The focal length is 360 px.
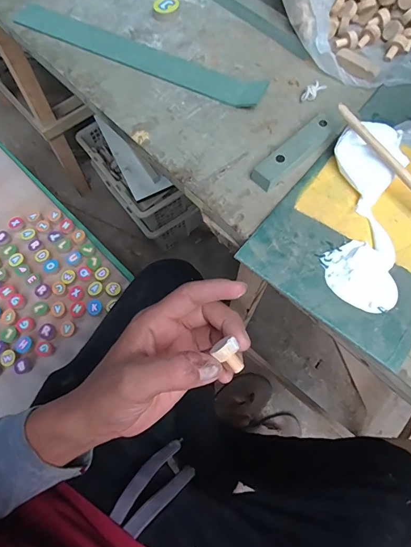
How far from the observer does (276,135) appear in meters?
0.344

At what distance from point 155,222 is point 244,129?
0.647 meters

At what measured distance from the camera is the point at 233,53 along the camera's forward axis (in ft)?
1.266

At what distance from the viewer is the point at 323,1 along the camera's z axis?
0.359 metres

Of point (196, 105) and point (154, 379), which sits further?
point (196, 105)

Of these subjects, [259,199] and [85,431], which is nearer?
[85,431]

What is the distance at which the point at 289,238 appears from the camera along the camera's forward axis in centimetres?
29.9

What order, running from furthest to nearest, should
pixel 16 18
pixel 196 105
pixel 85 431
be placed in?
pixel 16 18, pixel 196 105, pixel 85 431

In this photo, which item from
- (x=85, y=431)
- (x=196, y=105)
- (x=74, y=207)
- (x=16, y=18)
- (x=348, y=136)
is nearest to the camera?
(x=85, y=431)

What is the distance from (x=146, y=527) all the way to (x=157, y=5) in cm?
55.0

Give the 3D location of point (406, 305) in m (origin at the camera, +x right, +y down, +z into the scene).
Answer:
(0.155, 0.025, 0.280)

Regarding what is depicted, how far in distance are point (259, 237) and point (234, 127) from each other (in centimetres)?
12.3

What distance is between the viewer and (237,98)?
357 millimetres

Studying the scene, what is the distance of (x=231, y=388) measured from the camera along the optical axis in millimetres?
983

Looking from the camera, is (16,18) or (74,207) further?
(74,207)

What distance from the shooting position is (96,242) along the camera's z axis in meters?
0.819

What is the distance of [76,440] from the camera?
0.276 meters

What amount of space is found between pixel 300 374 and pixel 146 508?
71.6 centimetres

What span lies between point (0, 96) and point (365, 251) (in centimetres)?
151.2

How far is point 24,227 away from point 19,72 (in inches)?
13.48

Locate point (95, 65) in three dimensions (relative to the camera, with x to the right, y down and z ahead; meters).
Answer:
(-0.117, -0.221, 0.373)

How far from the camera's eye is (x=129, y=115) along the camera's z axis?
1.148 ft

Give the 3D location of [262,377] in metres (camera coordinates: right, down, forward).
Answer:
(0.157, 0.285, 0.999)
